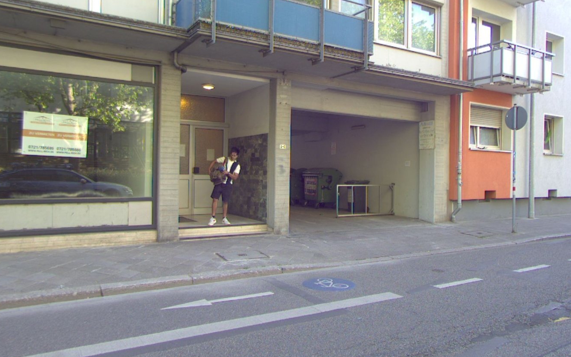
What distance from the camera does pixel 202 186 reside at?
11.2 metres

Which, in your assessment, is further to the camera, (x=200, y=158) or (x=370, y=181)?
(x=370, y=181)

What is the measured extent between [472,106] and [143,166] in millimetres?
10090

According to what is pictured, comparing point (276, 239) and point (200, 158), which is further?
point (200, 158)

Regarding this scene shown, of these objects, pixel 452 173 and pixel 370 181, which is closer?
pixel 452 173

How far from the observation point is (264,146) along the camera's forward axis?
31.3ft

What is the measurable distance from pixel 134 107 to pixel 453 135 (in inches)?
346

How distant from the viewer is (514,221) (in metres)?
12.5

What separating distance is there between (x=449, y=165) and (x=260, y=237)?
666 centimetres

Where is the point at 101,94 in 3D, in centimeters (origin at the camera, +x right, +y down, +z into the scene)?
(-405, -179, 917)

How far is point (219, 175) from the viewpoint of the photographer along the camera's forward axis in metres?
9.02

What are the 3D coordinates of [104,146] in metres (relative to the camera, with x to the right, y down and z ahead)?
(-5.72, -0.98, 13.19)

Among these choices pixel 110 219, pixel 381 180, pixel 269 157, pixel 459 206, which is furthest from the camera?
pixel 381 180

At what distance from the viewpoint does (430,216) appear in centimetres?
1225

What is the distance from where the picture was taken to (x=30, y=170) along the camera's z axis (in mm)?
18908

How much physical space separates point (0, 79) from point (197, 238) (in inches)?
184

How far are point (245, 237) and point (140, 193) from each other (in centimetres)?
223

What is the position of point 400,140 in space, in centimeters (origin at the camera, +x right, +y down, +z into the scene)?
(360, -115, 1338)

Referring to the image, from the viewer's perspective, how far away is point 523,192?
1435cm

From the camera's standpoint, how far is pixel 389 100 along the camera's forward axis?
12.1 metres

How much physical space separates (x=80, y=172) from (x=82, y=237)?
13.3 meters

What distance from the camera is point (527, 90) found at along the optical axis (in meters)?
13.8

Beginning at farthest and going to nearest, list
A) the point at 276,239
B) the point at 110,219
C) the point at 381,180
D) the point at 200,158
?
the point at 381,180 → the point at 200,158 → the point at 276,239 → the point at 110,219
